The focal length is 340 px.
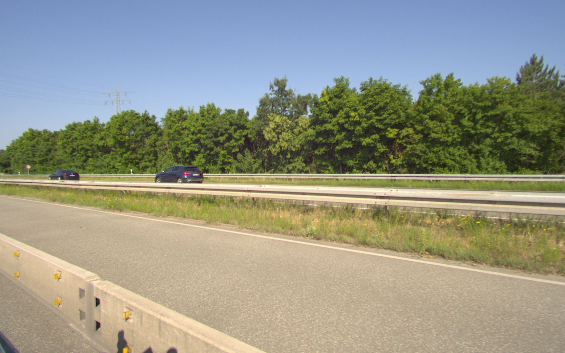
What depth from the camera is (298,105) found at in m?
30.7

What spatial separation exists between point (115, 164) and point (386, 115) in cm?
4185

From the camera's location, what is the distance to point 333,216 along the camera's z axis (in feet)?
26.8

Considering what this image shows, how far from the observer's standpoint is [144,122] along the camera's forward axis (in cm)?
4895

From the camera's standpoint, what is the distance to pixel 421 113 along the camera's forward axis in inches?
1046

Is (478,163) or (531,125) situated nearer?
(531,125)

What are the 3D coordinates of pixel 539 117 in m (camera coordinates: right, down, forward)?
(15.13, -3.38, 20.90)

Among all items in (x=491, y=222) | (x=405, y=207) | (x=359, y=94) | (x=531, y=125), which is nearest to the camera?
(x=491, y=222)

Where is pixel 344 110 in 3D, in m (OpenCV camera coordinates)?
(4.68, -4.89, 25.95)

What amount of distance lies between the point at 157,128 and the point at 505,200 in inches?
2000

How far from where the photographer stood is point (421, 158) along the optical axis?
2448 centimetres

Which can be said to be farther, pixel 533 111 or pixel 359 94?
pixel 359 94

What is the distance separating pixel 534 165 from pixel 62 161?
71096mm

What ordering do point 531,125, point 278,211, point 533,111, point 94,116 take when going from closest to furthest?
1. point 278,211
2. point 531,125
3. point 533,111
4. point 94,116

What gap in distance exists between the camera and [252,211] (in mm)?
9598

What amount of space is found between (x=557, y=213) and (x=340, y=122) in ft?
72.5

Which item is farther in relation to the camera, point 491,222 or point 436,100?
point 436,100

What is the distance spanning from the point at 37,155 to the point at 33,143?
5835 millimetres

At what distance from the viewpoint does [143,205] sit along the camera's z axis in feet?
37.6

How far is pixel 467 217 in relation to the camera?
7.28 m

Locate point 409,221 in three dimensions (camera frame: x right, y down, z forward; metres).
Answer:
(2.52, 0.88, 6.97)

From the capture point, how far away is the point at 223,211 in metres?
9.40

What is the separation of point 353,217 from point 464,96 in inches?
782
